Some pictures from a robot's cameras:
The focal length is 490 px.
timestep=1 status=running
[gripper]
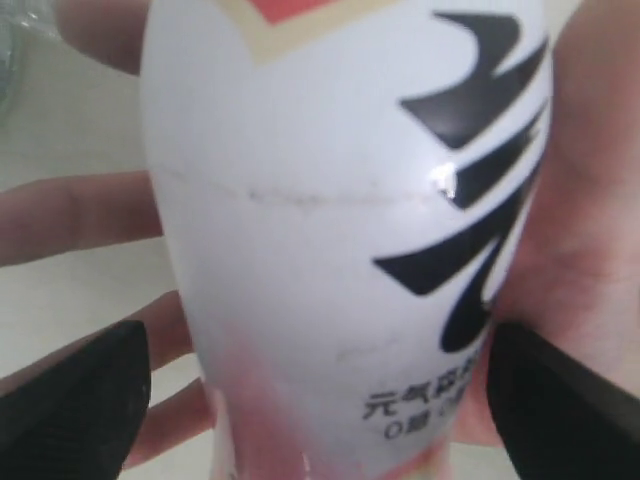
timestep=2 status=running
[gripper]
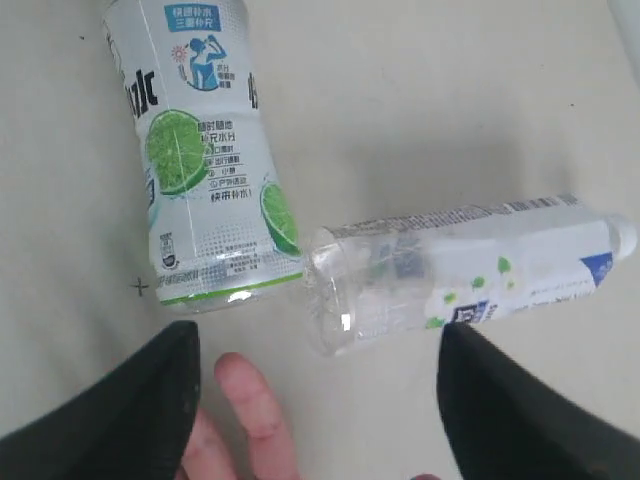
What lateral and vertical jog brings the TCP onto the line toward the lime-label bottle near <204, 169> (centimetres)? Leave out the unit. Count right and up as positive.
[-4.9, +2.0]
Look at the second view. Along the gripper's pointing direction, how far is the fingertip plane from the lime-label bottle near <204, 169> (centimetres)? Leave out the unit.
10.6
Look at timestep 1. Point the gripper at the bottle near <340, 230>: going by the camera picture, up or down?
up
